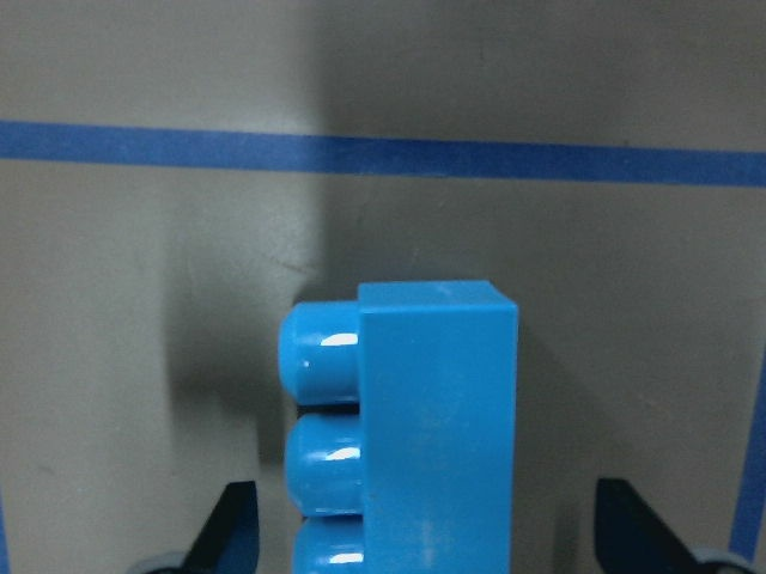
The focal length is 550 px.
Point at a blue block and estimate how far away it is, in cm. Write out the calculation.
Location: (400, 484)
Edge pixels: (296, 427), (512, 427)
Size in the image = 512 - 296 = 216 px
Physical size ≈ 5.6 cm
Distance from the camera = focal length · physical size / size in the image = 550 · 5.6 / 216 = 14.3 cm
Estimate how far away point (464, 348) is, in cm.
13.0
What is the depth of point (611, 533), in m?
0.136
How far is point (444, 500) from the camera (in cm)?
13.8
